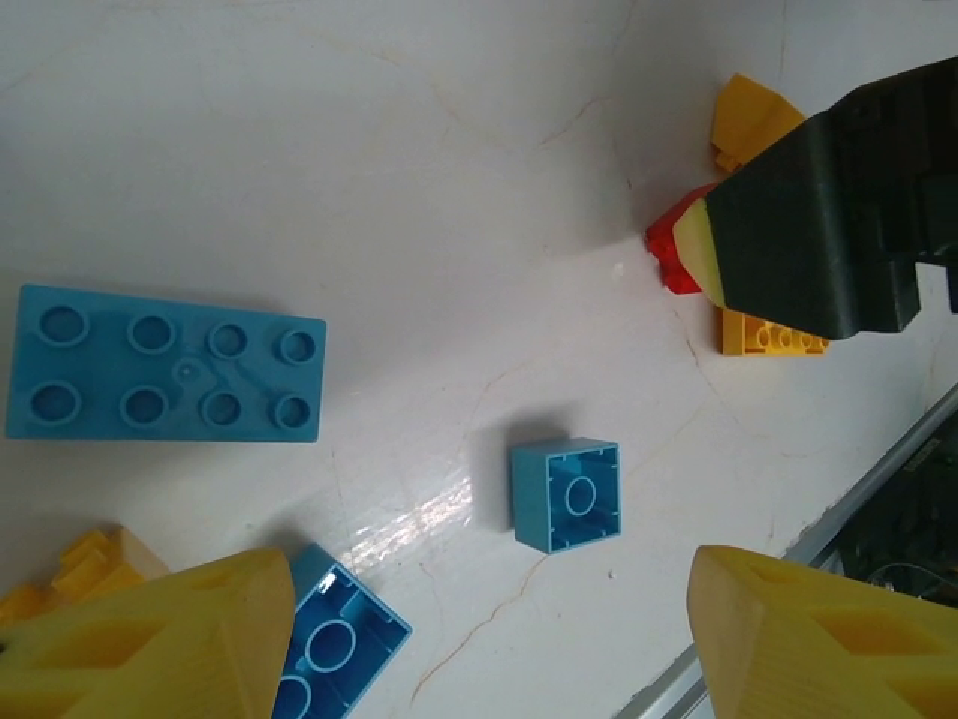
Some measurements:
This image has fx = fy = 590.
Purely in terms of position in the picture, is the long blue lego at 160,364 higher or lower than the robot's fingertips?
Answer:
Higher
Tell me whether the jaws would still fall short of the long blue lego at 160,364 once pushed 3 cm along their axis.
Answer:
Yep
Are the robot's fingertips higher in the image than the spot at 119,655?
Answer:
Yep
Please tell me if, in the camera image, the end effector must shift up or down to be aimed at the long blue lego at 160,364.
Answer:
Up
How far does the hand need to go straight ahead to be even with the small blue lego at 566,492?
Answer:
8.3 cm
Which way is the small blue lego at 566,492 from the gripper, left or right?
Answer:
Right
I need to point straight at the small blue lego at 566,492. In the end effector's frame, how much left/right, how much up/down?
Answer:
Right by 2.6 cm; down by 4.9 cm
